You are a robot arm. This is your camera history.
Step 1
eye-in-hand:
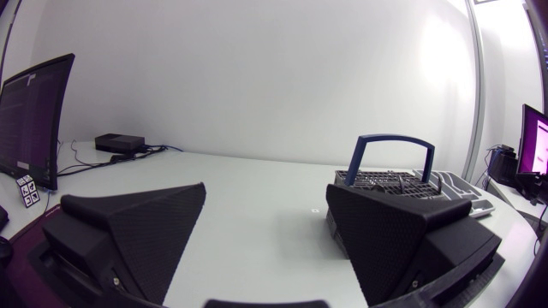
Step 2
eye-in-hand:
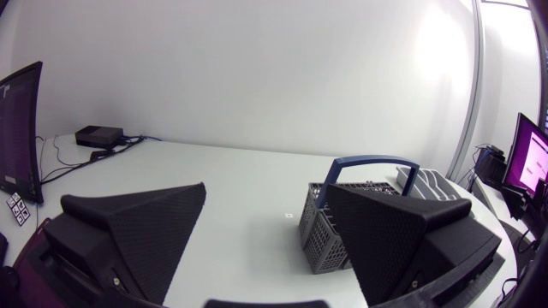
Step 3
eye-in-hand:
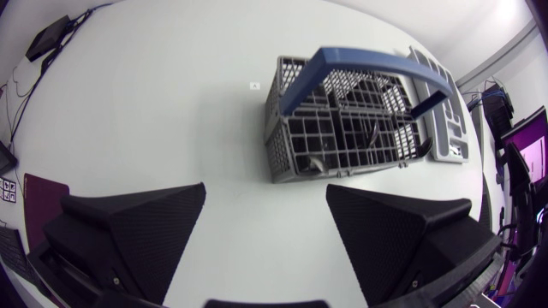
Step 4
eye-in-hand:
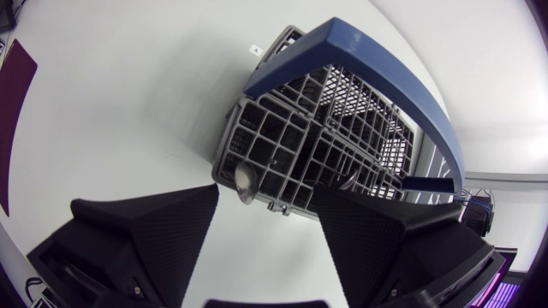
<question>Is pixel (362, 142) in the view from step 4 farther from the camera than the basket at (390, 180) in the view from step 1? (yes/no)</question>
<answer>No</answer>
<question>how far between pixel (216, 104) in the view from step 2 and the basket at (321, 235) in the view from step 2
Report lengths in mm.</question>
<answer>Approx. 599 millimetres</answer>
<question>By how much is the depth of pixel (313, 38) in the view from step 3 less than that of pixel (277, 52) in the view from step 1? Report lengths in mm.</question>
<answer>308 millimetres</answer>
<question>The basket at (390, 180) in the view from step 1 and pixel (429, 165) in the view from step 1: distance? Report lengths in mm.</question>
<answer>Approx. 105 millimetres</answer>
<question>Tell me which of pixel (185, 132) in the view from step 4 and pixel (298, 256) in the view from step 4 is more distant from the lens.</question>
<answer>Pixel (298, 256) in the view from step 4</answer>
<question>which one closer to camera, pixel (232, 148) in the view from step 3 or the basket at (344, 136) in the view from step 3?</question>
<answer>The basket at (344, 136) in the view from step 3</answer>
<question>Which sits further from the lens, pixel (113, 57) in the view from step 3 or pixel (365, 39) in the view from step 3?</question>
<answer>Pixel (365, 39) in the view from step 3</answer>
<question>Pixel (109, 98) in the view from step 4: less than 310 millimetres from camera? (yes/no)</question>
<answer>Yes</answer>
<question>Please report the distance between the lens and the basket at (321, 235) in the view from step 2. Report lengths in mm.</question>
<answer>Approx. 277 millimetres</answer>
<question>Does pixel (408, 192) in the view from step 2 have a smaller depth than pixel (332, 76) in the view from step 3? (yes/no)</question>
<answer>No</answer>
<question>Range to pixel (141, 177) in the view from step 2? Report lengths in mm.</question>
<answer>Approx. 487 millimetres</answer>
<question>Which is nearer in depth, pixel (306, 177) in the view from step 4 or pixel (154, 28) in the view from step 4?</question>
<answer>Pixel (306, 177) in the view from step 4</answer>
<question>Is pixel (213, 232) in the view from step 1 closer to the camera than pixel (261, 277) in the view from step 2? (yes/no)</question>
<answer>No</answer>
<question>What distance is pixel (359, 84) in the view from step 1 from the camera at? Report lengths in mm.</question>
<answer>Approx. 749 millimetres</answer>
